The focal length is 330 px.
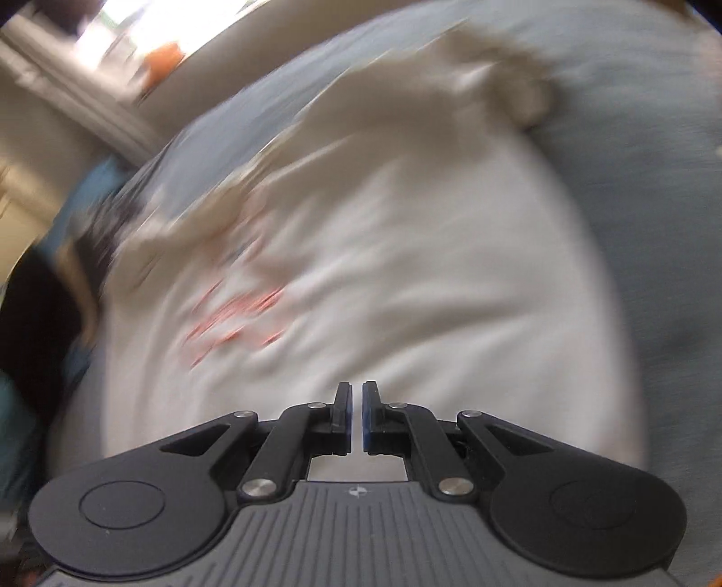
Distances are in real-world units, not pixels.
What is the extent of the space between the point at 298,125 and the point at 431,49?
14.3 centimetres

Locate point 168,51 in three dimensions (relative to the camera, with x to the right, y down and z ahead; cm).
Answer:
(-87.0, -115.3, 105.6)

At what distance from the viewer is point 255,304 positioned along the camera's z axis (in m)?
0.260

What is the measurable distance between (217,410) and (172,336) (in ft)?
0.380

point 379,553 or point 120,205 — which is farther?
point 120,205

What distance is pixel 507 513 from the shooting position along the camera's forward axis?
1.78 inches

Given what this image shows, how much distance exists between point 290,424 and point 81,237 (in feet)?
2.257

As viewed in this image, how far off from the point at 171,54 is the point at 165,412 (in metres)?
1.631

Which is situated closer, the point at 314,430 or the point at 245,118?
the point at 314,430

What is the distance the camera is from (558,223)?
0.170 meters

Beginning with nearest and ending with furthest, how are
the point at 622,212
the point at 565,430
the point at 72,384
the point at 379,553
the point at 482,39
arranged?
the point at 379,553
the point at 565,430
the point at 622,212
the point at 482,39
the point at 72,384

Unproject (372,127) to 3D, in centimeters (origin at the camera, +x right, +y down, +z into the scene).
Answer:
(1.4, -14.4, 25.6)

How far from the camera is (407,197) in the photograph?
22.9 cm

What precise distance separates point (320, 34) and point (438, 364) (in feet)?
4.480

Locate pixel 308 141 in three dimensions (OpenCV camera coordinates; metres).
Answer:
(-0.043, -0.144, 0.281)

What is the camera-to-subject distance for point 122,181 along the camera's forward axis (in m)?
0.862

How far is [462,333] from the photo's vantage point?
171 mm

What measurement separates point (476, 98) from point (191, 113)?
61.91 inches

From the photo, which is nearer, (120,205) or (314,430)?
(314,430)

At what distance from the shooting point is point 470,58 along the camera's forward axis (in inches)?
8.33

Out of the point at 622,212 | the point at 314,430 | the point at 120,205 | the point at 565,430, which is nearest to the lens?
the point at 314,430

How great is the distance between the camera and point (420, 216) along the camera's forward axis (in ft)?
0.713

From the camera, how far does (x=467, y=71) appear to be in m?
0.213
